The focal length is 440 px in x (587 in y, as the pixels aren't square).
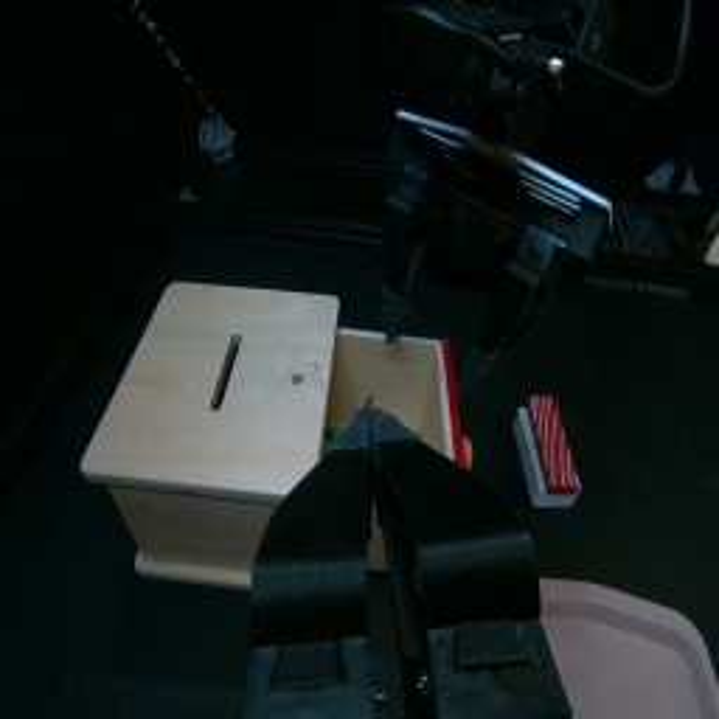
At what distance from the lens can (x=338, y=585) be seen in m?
0.071

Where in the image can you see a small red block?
(549, 445)

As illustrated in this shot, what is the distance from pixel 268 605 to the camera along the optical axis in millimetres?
70

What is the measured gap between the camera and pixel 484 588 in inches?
2.82

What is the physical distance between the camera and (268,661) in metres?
0.069

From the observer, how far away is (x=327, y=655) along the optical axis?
0.229 feet

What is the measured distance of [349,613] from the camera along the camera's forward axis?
7.0 centimetres

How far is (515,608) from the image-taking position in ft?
0.235

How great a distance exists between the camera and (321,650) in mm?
70
